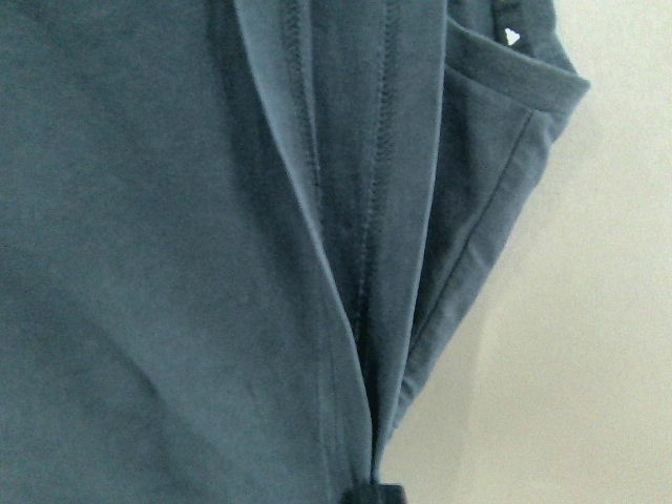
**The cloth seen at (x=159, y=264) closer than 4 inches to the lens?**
No.

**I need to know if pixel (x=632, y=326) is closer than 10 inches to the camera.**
Yes.

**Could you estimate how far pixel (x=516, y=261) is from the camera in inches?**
7.5

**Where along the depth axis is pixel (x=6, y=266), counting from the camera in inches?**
6.4

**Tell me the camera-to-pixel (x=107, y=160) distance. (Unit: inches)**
6.6

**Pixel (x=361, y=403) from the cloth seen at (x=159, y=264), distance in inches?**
3.3

